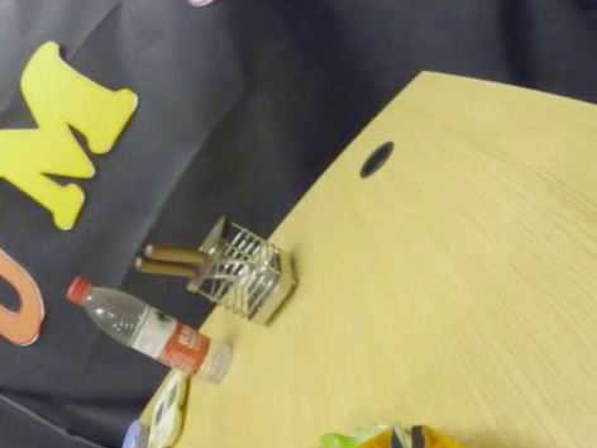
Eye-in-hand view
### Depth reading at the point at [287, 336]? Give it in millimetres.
413 mm

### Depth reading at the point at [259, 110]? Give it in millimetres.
744 mm

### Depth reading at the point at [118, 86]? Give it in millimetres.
717 mm

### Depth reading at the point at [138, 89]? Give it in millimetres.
719 mm

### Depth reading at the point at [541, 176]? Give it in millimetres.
233 mm

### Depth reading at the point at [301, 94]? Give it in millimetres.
732 mm

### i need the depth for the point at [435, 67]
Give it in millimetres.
698 mm

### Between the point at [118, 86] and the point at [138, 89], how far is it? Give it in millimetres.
51 mm

